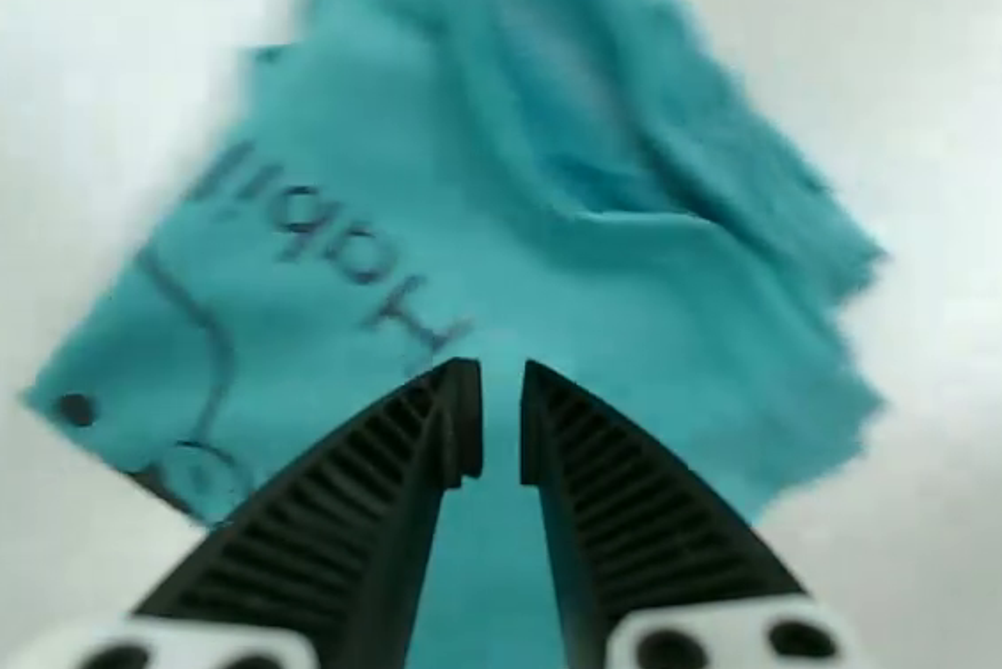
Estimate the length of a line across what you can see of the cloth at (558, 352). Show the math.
Real size: about 16.4 cm
Edges: (244, 116), (764, 507)
Size in pixels = sqrt((764 - 244)^2 + (507 - 116)^2) = 651 px
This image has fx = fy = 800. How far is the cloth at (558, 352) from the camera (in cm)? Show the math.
Depth = focal length * real size / size in pixels = 800 * 16.4 / 651 = 20.2 cm
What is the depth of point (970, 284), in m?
0.193
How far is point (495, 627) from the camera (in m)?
0.226
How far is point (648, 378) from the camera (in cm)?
20.0
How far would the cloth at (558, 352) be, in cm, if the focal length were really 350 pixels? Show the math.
Depth = focal length * real size / size in pixels = 350 * 16.4 / 651 = 8.8 cm
